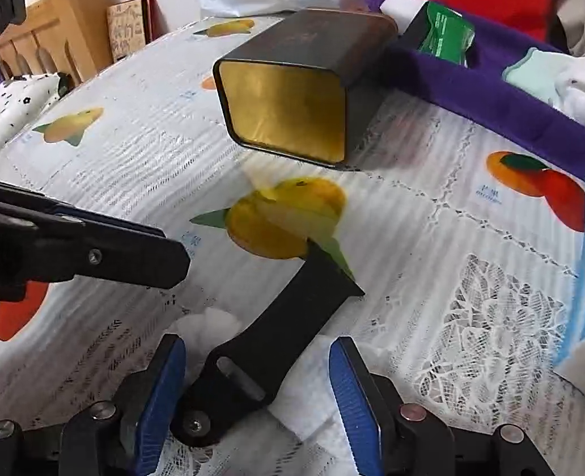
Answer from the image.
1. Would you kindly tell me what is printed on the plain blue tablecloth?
The tablecloth is actually white rather than plain blue, and it has fruit and leaves printed on it.
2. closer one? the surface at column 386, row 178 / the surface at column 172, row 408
The surface at column 172, row 408.
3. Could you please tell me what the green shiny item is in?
The green shiny item is in the purple tray.
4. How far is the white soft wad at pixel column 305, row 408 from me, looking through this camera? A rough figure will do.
12 centimetres, roughly.
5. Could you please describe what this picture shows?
Black gripper parts reach over a table with a fruit-patterned white cloth, where a flat black item lies on crumpled white material near a dark container with a gold-coloured end and a purple tray.
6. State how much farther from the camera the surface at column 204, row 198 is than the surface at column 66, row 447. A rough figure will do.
Around 14 centimetres deeper.
